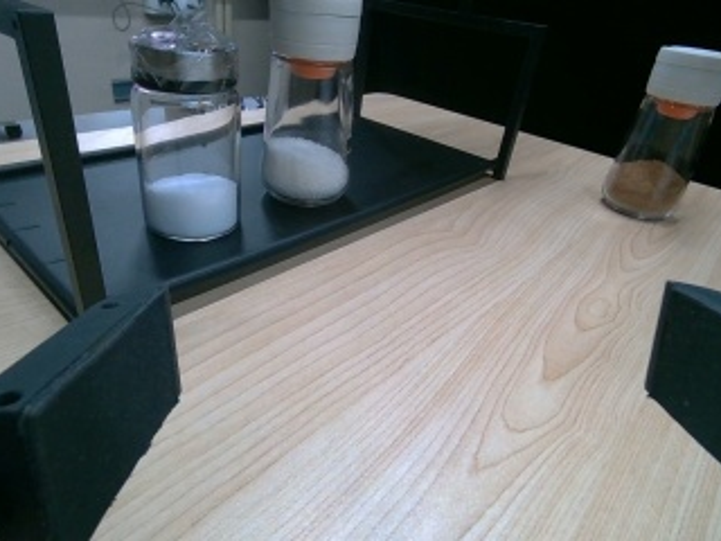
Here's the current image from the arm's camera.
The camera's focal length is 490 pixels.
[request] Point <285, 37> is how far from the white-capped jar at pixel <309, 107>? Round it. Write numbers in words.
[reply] Two inches.
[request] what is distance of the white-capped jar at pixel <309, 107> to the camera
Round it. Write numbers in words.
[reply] Thirteen inches.
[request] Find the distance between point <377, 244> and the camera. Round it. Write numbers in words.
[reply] Thirteen inches.
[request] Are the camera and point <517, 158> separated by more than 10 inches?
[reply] Yes.
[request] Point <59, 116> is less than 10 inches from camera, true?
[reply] Yes.
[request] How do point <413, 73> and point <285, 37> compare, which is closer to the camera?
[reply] Point <285, 37>.
